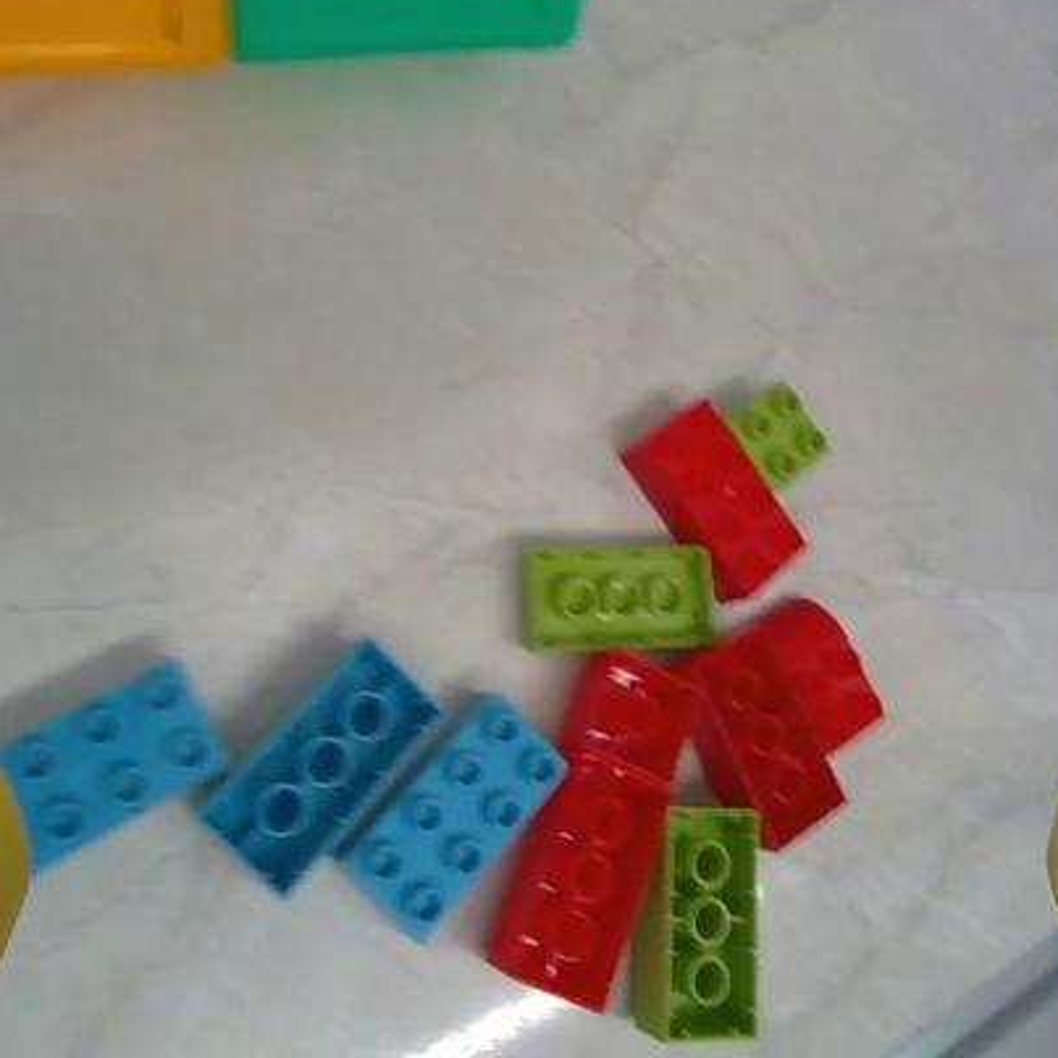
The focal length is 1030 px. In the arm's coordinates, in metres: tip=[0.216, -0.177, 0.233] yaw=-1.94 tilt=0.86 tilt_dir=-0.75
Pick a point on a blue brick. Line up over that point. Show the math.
Blue brick: at (284, 809)
Going straight down, the gripper lands at: (231, 794)
Error right in the picture ≈ 0.014 m
Error up in the picture ≈ -0.004 m
Picture right, in the arm's axes = (cos(yaw), sin(yaw)) = (cos(-1.94), sin(-1.94)) = (-0.361, -0.933)
Picture up, in the arm's axes = (-sin(yaw), cos(yaw)) = (0.933, -0.361)
Move = error right × picture right + error up × picture up = 0.014 × (-0.361, -0.933) + (-0.004) × (0.933, -0.361) = (-0.009, -0.012) m
New position = tip + move = (0.216, -0.177) + (-0.009, -0.012) = (0.207, -0.189) m
Length of the move = √((-0.009)² + (-0.012)²) = 0.015 m
Already lined up (within 0.02 m)? 0.015 < 0.02, so yes
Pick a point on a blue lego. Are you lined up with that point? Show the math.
Blue lego: at (132, 749)
Going straight down, the gripper lands at: (231, 794)
Error right in the picture ≈ -0.025 m
Error up in the picture ≈ 0.011 m
Picture right, in the arm's axes = (cos(yaw), sin(yaw)) = (cos(-1.94), sin(-1.94)) = (-0.361, -0.933)
Picture up, in the arm's axes = (-sin(yaw), cos(yaw)) = (0.933, -0.361)
Move = error right × picture right + error up × picture up = -0.025 × (-0.361, -0.933) + 0.011 × (0.933, -0.361) = (0.019, 0.019) m
New position = tip + move = (0.216, -0.177) + (0.019, 0.019) = (0.235, -0.158) m
Length of the move = √(0.019² + 0.019²) = 0.027 m
Lined up (within 0.02 m)? 0.027 ≥ 0.02, so no
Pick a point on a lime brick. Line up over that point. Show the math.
Lime brick: at (592, 597)
Going straight down, the gripper lands at: (231, 794)
Error right in the picture ≈ 0.107 m
Error up in the picture ≈ 0.058 m
Picture right, in the arm's axes = (cos(yaw), sin(yaw)) = (cos(-1.94), sin(-1.94)) = (-0.361, -0.933)
Picture up, in the arm's axes = (-sin(yaw), cos(yaw)) = (0.933, -0.361)
Move = error right × picture right + error up × picture up = 0.107 × (-0.361, -0.933) + 0.058 × (0.933, -0.361) = (0.015, -0.121) m
New position = tip + move = (0.216, -0.177) + (0.015, -0.121) = (0.231, -0.298) m
Length of the move = √(0.015² + (-0.121)²) = 0.122 m
Already lined up (within 0.02 m)? 0.122 ≥ 0.02, so no
